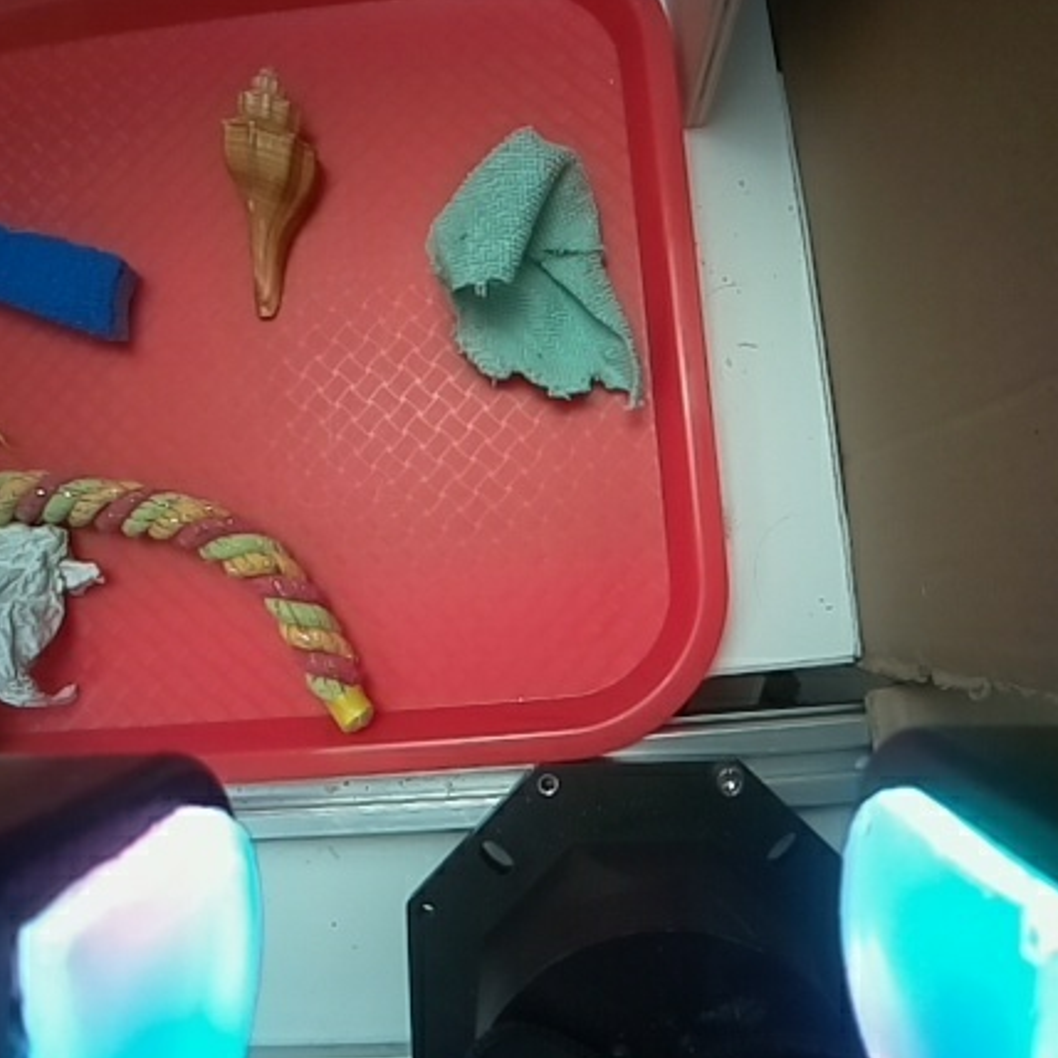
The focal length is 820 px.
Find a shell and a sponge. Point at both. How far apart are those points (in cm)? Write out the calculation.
Shell: pixel (268, 176), depth ≈ 29.7 cm
Sponge: pixel (38, 278), depth ≈ 29.8 cm
Difference across the image ≈ 9.5 cm
Depth difference = 29.8 - 29.7 = 0.1 cm
Straight-line distance = sqrt(difference across the image^2 + depth difference^2) = sqrt(9.5^2 + 0.1^2) = 9.5 cm
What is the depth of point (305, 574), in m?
0.30
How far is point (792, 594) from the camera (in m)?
0.31
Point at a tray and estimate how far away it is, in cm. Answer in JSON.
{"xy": [693, 503], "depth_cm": 29.7}
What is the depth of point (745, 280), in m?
0.31
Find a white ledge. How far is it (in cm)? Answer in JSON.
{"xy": [774, 399], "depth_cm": 31.2}
